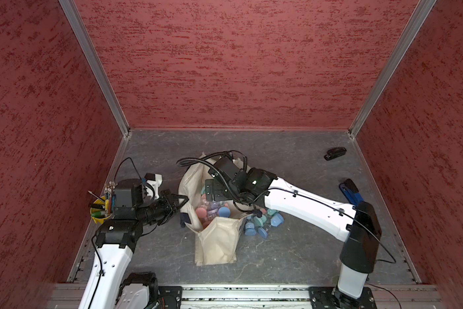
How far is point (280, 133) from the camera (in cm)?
122.4
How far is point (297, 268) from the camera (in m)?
0.82
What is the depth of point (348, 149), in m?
1.18
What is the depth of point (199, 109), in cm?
116.6
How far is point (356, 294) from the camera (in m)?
0.62
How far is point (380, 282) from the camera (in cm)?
79.4
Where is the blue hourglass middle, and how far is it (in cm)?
(277, 219), 90.1 cm
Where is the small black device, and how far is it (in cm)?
(332, 153), 110.0 cm
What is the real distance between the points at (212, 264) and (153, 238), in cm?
23.9
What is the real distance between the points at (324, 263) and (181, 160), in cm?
63.3
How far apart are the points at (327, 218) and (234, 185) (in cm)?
21.9
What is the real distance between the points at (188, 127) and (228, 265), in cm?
71.3
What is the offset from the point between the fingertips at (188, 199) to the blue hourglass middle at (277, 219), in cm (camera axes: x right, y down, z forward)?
31.0, 10.5, 15.1
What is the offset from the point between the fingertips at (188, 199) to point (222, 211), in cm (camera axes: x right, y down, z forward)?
10.4, 5.8, 9.3
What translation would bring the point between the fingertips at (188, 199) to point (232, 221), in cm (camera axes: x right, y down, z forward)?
13.7, 5.1, -6.2
